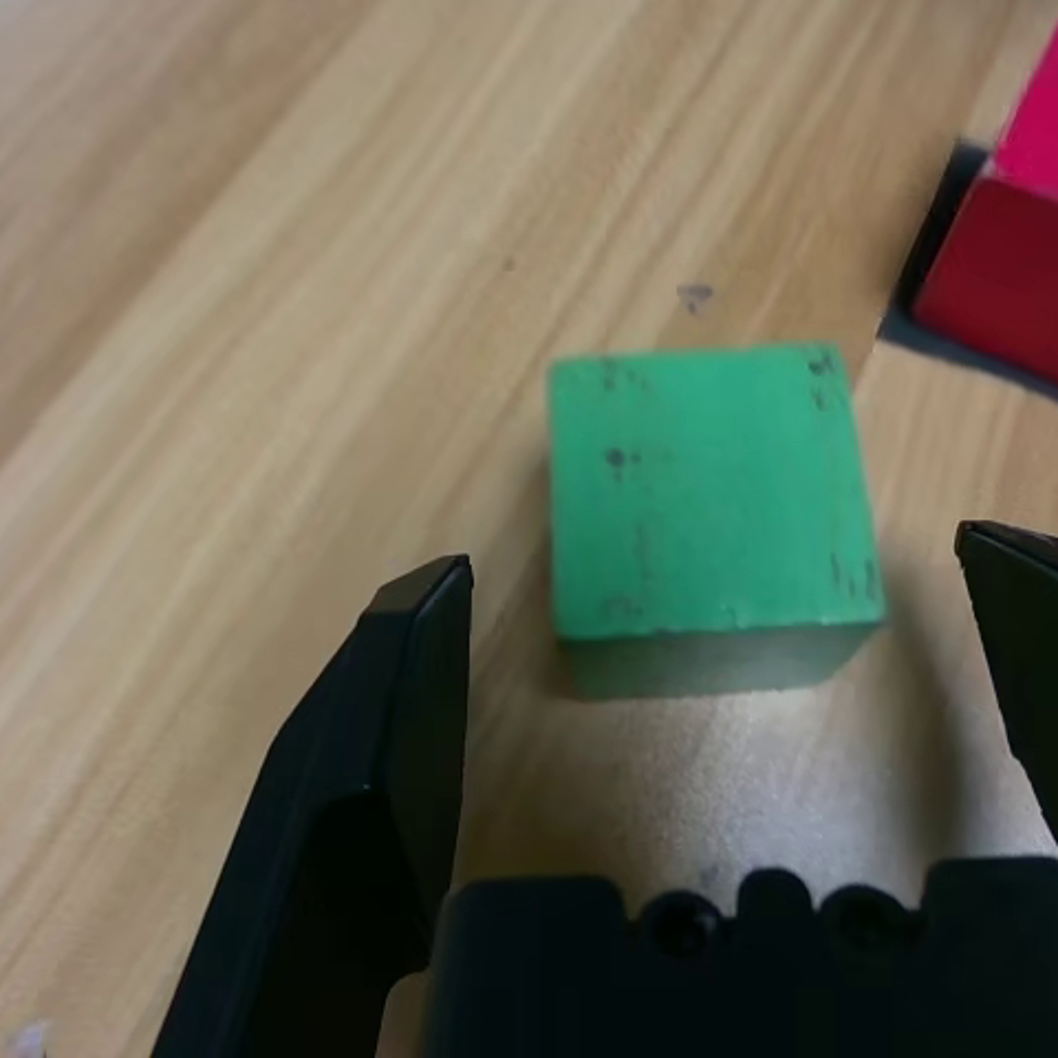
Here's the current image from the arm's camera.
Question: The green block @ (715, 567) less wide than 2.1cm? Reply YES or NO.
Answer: NO.

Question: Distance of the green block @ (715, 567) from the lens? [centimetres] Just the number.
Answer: 12.0

